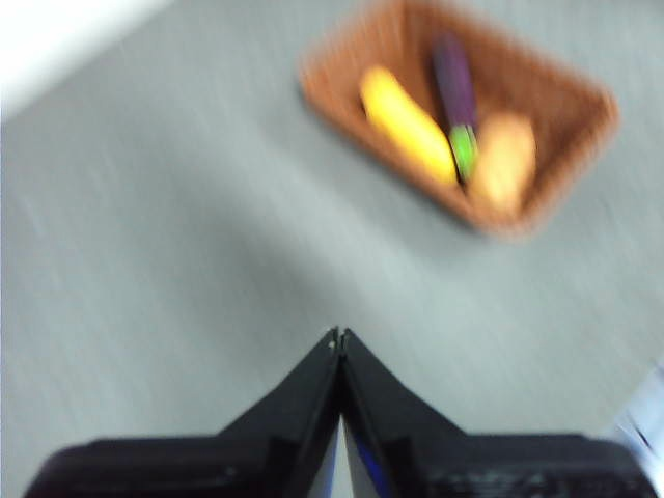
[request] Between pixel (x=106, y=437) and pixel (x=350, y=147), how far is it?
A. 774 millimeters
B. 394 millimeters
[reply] B
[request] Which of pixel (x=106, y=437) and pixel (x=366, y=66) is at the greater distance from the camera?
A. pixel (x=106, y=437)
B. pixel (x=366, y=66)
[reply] B
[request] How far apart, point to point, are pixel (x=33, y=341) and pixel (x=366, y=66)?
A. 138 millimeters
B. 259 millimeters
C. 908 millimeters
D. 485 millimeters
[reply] D
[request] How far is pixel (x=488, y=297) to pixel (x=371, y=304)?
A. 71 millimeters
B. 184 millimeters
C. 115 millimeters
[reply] C
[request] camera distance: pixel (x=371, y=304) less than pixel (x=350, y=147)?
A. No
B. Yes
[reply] B
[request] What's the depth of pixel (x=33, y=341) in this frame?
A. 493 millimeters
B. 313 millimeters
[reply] A
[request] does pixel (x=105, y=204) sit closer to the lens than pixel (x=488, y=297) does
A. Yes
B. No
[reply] B
